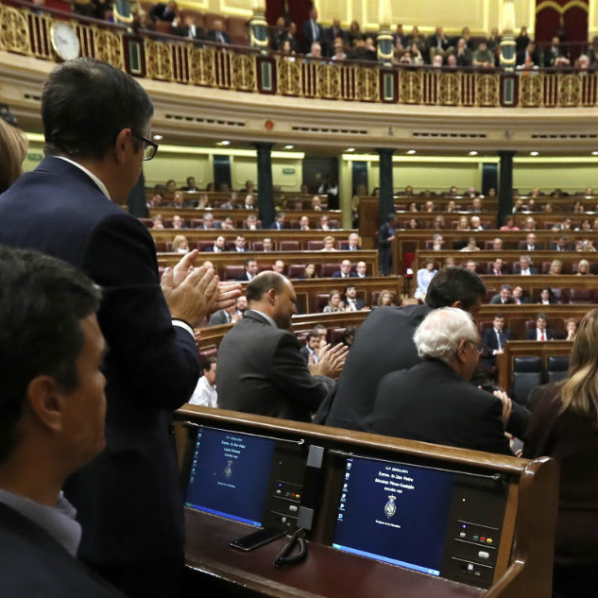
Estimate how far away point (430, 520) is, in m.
1.328
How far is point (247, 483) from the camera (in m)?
1.604
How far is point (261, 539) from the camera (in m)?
1.427
